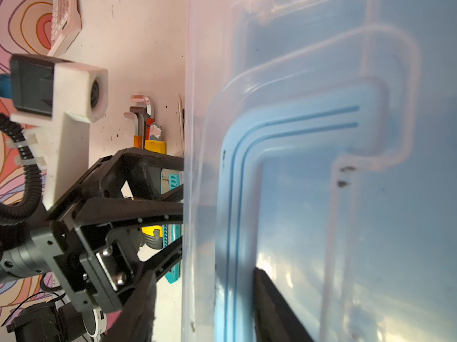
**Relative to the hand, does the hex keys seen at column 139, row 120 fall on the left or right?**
Left

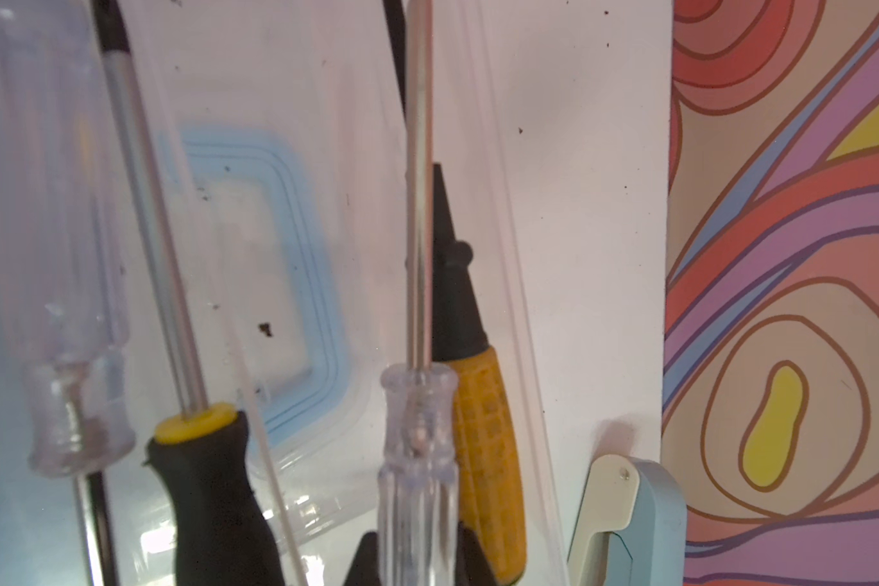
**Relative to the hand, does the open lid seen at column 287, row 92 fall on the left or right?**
Left

